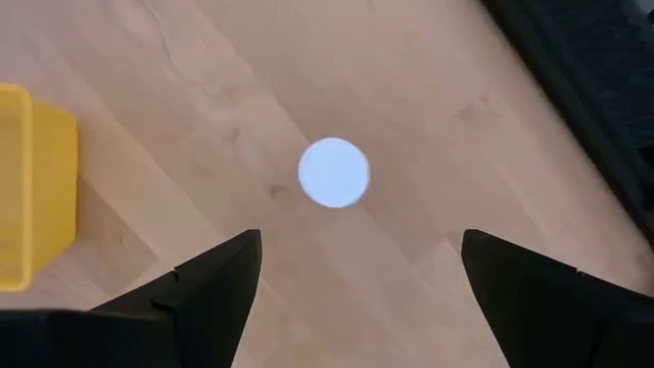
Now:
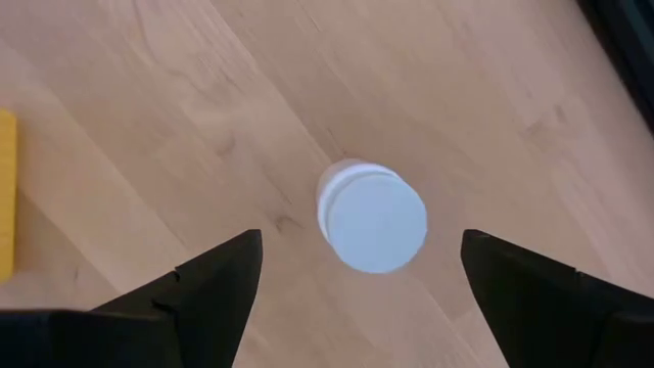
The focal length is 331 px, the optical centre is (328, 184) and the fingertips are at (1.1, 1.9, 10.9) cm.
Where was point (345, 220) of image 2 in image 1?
[314, 171]
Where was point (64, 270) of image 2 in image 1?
[112, 238]
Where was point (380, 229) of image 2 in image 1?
[338, 178]
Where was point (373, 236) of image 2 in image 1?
[334, 183]
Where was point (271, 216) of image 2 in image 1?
[267, 187]
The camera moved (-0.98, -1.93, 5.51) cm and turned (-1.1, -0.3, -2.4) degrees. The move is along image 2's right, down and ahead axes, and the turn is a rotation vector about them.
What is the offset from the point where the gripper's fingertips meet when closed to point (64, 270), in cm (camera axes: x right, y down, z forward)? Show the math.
In image 1: (112, 238)
Lens distortion: small
With the camera's turn undone = (112, 238) rotated by (1.1, 0.3, 2.4) degrees = (113, 222)
Shift in x = 113 - 64 = 49 px
Pixels from centre = 113 - 328 = -215 px
Depth = (focal length * move right - pixels from centre * move ahead) / shift = (331 * (-0.98) - (-215) * 5.51) / 49 = (-324.38 - (-1184.65)) / 49 = 860.27 / 49 = 17.6 cm
Right of the camera ≈ -14.2 cm
Down from the camera ≈ 4.6 cm
From the fingertips = (right, down, depth) - fingertips = (-14.2, 4.6, 17.6) - (1.1, 1.9, 10.9) = (-15.3, 2.7, 6.7) cm
Between the fingers? no
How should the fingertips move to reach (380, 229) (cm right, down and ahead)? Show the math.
In image 1: (338, 178)
Lens distortion: small
With the camera's turn undone = (338, 178) rotated by (1.1, 0.3, 2.4) degrees = (340, 172)
Shift in y = 172 - 229 = -57 px
Pixels from centre = 172 - 184 = -12 px
Depth = (focal length * move down - pixels from centre * move ahead) / shift = (331 * (-1.93) - (-12) * 5.51) / (-57) = (-638.83 - (-66.12)) / (-57) = -572.71 / (-57) = 10.0 cm
Right of the camera = (x - centre x) * depth / focal length = (380 - 328) * 10.0 / 331 = 1.6 cm
Down from the camera = (y - centre y) * depth / focal length = (229 - 184) * 10.0 / 331 = 1.4 cm
From the fingertips = (right, down, depth) - fingertips = (1.6, 1.4, 10.0) - (1.1, 1.9, 10.9) = (0.5, -0.5, -0.9) cm
Between the fingers? yes
